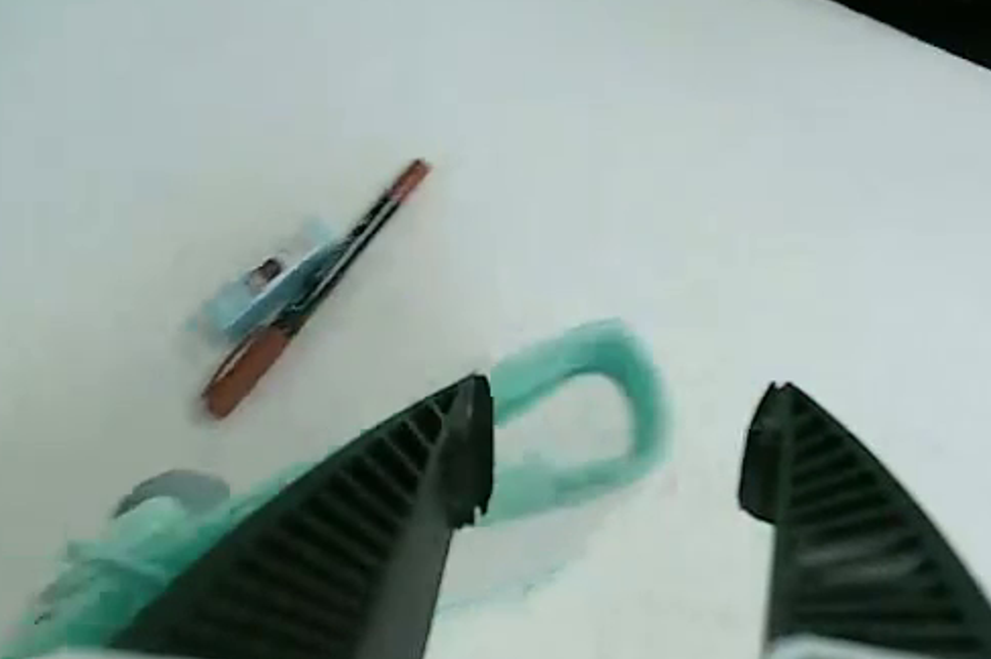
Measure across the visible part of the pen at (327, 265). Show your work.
Physical span ≈ 14.1 cm
Edges: (208, 411), (413, 161)
Span in pixels = sqrt((413 - 208)^2 + (411 - 161)^2) = 323 px
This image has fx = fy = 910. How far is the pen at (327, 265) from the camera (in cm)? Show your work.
Depth = focal length * physical span / span in pixels = 910 * 14.1 / 323 = 39.7 cm
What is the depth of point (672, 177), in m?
0.435
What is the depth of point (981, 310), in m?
0.405
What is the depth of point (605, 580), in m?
0.348
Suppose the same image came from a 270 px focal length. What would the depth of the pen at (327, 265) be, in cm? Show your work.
Depth = focal length * physical span / span in pixels = 270 * 14.1 / 323 = 11.8 cm
